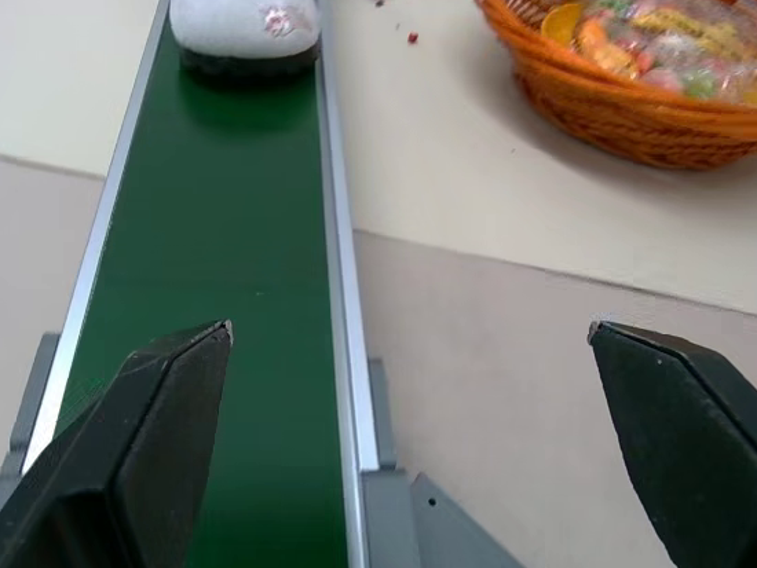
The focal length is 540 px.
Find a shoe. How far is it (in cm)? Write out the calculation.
Pixel: (238, 29)
Endpoints: (172, 29), (318, 29)
Apparent size = 318 - 172 = 146 px
Real size: about 6.9 cm
Depth = focal length * real size / apparent size = 540 * 6.9 / 146 = 25.5 cm
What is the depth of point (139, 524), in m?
0.06
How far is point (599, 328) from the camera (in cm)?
9.9
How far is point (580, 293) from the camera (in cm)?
29.3
